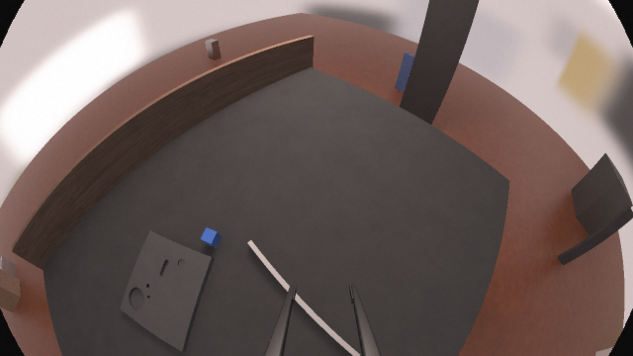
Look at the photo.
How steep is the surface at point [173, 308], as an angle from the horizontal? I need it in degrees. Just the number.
0
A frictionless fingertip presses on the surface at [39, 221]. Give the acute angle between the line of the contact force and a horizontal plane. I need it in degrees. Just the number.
1
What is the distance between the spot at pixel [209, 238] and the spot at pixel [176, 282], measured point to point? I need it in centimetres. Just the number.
10
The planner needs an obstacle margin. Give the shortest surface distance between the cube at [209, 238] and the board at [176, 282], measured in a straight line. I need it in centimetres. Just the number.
2
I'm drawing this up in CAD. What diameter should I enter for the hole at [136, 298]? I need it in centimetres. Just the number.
4
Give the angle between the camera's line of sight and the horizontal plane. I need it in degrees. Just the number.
53
